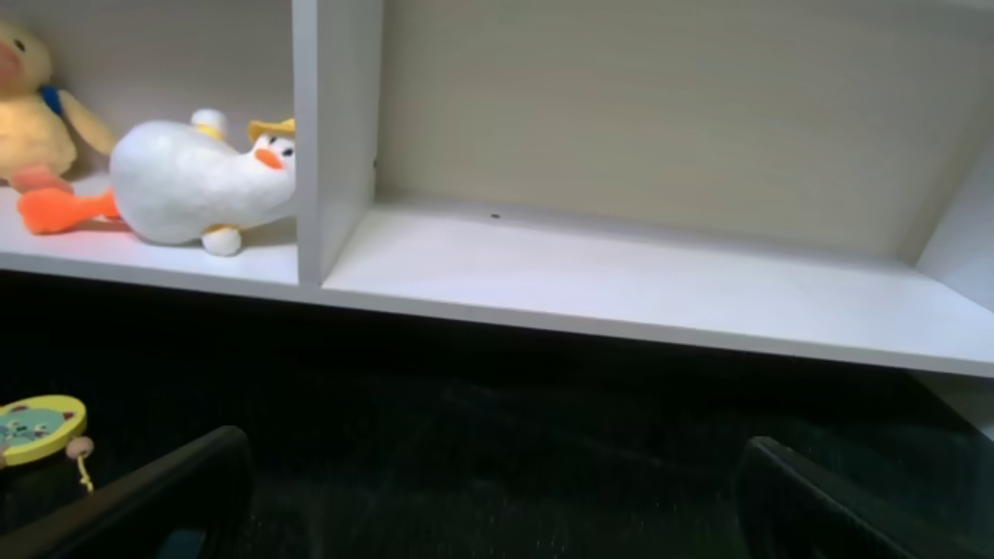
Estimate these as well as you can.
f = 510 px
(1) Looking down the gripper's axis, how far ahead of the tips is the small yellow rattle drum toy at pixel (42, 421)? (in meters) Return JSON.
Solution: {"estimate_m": 0.136}
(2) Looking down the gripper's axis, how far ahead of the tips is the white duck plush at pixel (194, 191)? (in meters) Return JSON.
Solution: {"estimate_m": 0.209}
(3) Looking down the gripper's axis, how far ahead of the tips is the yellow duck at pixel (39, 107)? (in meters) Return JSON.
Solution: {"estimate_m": 0.301}
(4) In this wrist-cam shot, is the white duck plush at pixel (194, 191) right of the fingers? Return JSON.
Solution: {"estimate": false}
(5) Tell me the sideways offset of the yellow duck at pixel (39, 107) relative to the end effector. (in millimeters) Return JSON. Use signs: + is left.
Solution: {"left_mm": 333}
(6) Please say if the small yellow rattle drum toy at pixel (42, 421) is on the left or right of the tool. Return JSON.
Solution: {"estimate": "left"}
